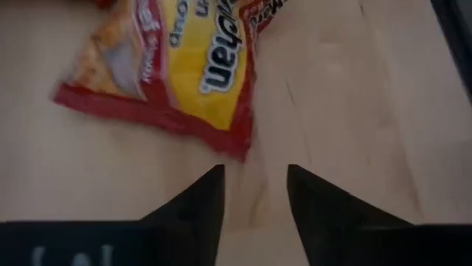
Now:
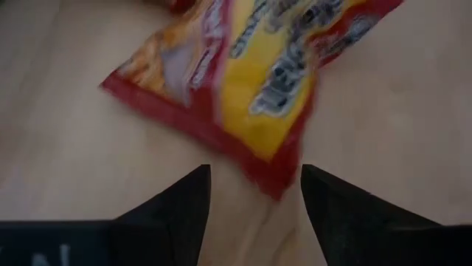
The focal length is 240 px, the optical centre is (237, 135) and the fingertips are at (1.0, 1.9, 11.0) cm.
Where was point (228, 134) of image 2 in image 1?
[188, 116]
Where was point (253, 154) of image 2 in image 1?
[213, 128]
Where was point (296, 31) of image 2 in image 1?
[227, 6]
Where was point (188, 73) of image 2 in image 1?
[136, 69]
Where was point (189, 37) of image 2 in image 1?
[126, 34]
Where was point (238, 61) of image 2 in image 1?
[179, 49]
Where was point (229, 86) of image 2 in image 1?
[176, 74]
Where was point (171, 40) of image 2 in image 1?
[109, 39]
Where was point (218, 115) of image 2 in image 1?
[173, 102]
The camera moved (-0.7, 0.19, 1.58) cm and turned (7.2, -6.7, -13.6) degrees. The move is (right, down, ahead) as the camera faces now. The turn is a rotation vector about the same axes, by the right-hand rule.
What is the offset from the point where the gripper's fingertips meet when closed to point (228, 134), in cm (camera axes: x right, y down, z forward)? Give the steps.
Match in image 1: (188, 116)
Lens distortion: small
Without the rotation = (188, 116) rotated by (-7.2, 6.7, 13.6) degrees = (219, 139)
Disparity in x = 219 - 228 = -9 px, too small to triangulate
Depth ≈ 10.9 cm
Right of the camera = (x - centre x) * depth / focal length = (228 - 237) * 10.9 / 240 = -0.4 cm
Down from the camera = (y - centre y) * depth / focal length = (134 - 135) * 10.9 / 240 = 0.0 cm
From the fingertips = (right, down, depth) - fingertips = (-0.4, 0.0, 10.9) - (1.0, 1.9, 11.0) = (-1.4, -1.9, -0.1) cm
Would the fingertips close on that exact spot? no
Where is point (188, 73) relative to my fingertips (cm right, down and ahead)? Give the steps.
Match in image 1: (136, 69)
Lens distortion: small
Without the rotation = (136, 69) rotated by (-7.2, 6.7, 13.6) degrees = (183, 85)
Disparity in y = 85 - 73 = 12 px
Pixels from centre = 85 - 135 = -50 px
Depth = (focal length * move down - pixels from centre * move ahead) / disparity = (240 * 0.19 - (-50) * 1.58) / 12 = (45.6 - (-79)) / 12 = 124.6 / 12 = 10.4 cm
Right of the camera = (x - centre x) * depth / focal length = (188 - 237) * 10.4 / 240 = -2.1 cm
Down from the camera = (y - centre y) * depth / focal length = (73 - 135) * 10.4 / 240 = -2.7 cm
From the fingertips = (right, down, depth) - fingertips = (-2.1, -2.7, 10.4) - (1.0, 1.9, 11.0) = (-3.1, -4.6, -0.6) cm
Would the fingertips close on that exact spot? no
